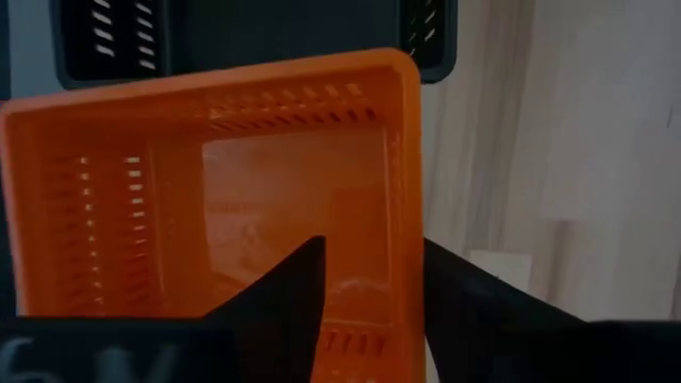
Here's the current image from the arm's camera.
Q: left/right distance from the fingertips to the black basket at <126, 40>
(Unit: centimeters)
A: left by 11.2
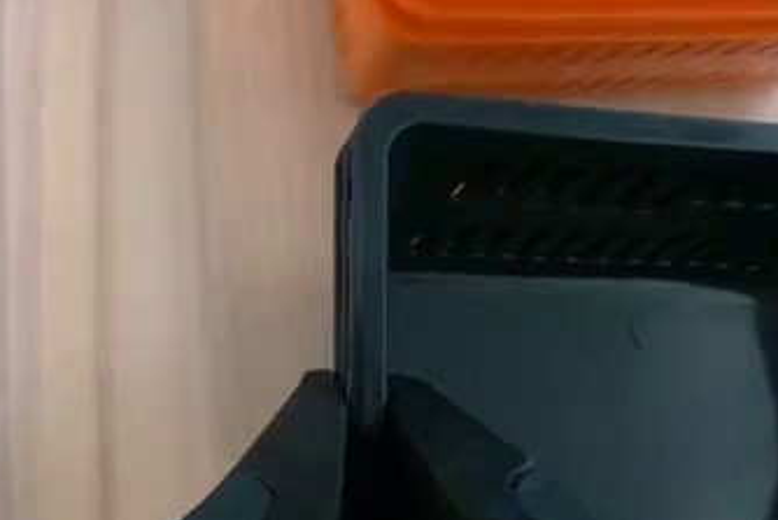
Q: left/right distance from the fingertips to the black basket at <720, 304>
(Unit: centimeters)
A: right by 9.2
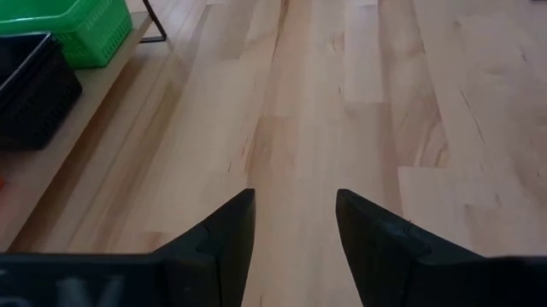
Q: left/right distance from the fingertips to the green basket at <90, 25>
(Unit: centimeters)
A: left by 22.6
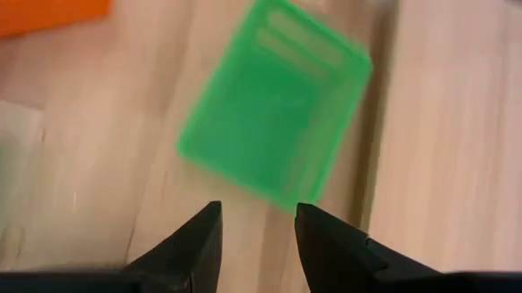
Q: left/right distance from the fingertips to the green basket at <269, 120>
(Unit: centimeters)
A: right by 2.2
